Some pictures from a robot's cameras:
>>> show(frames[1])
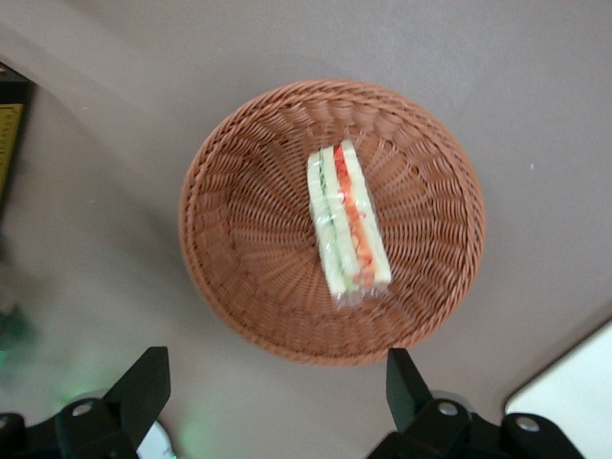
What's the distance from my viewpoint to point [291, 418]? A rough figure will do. Depth: 521 millimetres.
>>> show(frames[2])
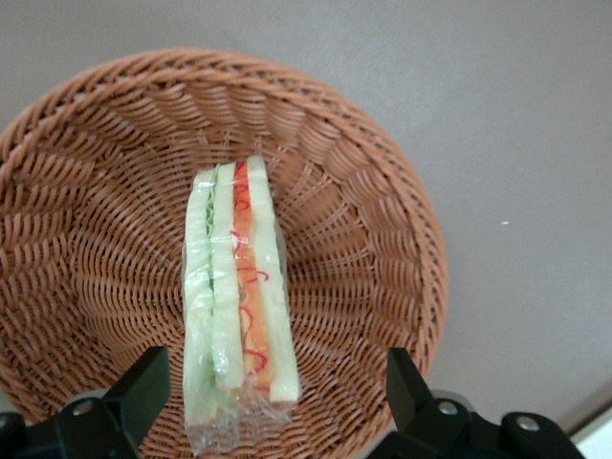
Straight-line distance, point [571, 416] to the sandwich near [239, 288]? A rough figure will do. It's about 322 millimetres.
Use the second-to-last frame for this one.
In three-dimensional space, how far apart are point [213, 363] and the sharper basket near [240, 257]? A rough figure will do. ~177 millimetres
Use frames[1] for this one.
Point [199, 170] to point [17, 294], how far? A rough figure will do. They're about 359 millimetres apart.
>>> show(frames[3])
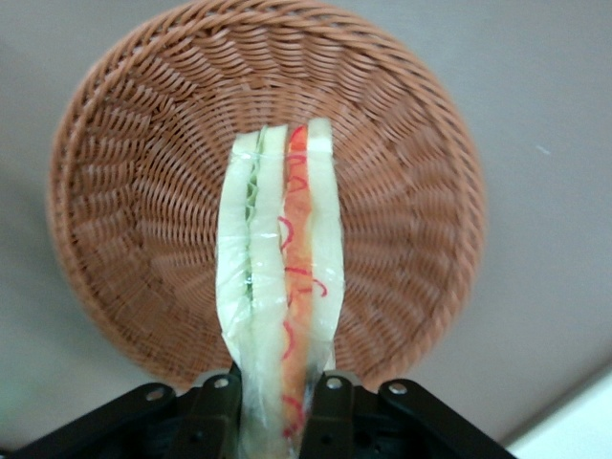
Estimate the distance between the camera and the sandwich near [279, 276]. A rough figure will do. About 131 millimetres from the camera.
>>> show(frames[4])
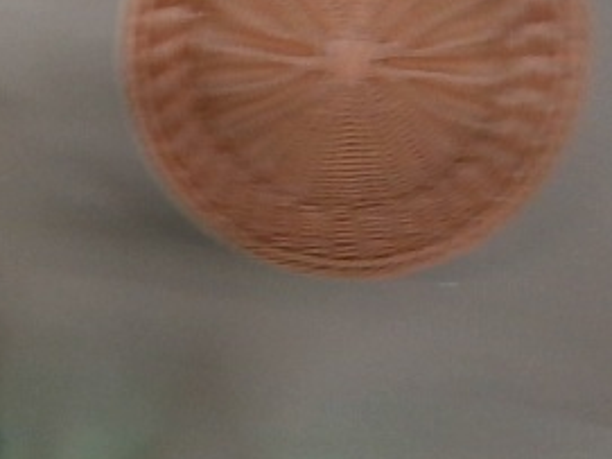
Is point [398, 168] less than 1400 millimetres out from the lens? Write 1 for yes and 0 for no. 1
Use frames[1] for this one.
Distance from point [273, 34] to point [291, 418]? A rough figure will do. That's roughly 481 millimetres.
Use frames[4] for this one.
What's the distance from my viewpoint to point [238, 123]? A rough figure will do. Looks like 613 millimetres.
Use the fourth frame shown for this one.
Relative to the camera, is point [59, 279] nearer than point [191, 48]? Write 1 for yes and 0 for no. 0
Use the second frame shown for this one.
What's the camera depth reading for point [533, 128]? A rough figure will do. It's about 252 millimetres away.
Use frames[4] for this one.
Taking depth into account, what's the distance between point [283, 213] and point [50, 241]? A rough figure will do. roughly 191 millimetres
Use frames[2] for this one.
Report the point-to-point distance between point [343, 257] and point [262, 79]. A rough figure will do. It comes to 131 millimetres.
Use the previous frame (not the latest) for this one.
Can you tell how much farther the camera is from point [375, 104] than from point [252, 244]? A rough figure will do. About 107 millimetres further away.
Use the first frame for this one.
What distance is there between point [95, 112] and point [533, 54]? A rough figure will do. approx 432 millimetres
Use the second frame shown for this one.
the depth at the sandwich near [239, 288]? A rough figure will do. It's about 179 millimetres away.
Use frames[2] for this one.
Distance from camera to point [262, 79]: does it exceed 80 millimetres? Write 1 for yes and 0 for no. 1
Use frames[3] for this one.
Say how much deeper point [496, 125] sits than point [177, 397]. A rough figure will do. Estimated 155 millimetres.
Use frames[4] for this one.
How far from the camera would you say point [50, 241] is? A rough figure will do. That's 673 millimetres.
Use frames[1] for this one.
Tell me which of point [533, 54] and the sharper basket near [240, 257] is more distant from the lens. It's the sharper basket near [240, 257].
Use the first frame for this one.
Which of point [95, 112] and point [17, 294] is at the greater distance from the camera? Point [17, 294] is farther.
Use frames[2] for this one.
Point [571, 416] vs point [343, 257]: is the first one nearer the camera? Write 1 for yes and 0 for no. 0
